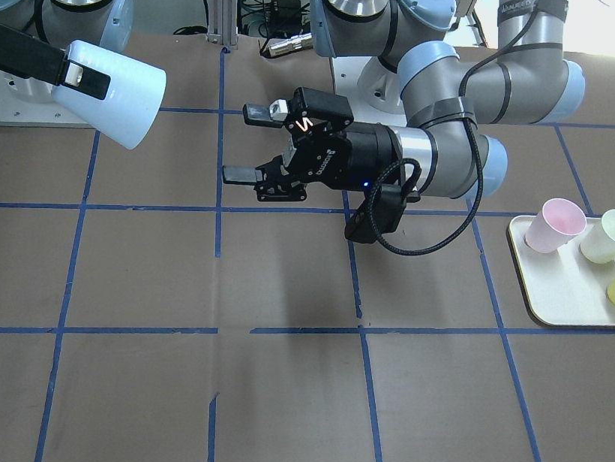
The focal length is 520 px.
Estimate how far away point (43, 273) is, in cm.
89.1
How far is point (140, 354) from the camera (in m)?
0.828
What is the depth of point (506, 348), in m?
0.862
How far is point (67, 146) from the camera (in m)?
1.034
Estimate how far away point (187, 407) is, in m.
0.791
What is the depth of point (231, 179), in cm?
57.6
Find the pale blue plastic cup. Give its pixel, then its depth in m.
(133, 106), 0.477 m
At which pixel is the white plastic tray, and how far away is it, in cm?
(563, 288), 91.7 cm
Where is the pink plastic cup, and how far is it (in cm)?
(559, 220), 93.9 cm
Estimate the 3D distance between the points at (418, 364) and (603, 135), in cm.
69.4
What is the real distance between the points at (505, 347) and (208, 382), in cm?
48.9
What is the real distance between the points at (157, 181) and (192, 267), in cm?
19.6
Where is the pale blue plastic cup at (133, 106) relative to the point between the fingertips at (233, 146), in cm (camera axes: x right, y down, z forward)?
-8.8, -2.3, -6.5
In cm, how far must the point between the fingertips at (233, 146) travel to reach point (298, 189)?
10.8
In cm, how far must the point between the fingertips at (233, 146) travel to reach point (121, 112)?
12.1
